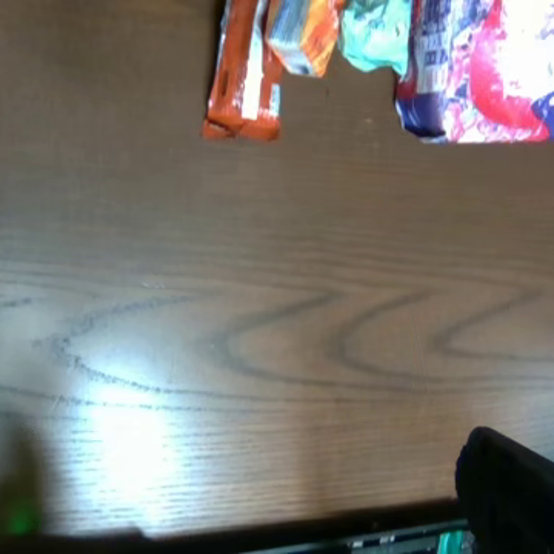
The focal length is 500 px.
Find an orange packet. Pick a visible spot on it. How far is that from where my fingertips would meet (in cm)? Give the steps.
Where the fingertips would meet: at (212, 455), depth ≈ 9.5 cm
Orange packet: at (242, 105), depth ≈ 31.0 cm
Ahead = object depth − fingertip depth = 31.0 − 9.5 = 21.5 cm
Right of the fingertips ≈ 1.6 cm
Down from the fingertips ≈ -14.1 cm
Total distance = √(ahead² + right² + down²) = √(21.5² + 1.6² + (-14.1)²) = 25.8 cm
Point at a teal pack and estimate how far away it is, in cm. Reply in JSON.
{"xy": [376, 48], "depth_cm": 30.5}
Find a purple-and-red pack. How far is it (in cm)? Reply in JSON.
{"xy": [496, 85], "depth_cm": 31.1}
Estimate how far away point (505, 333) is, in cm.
43.4
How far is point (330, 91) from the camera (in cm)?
34.7
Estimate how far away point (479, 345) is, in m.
0.43
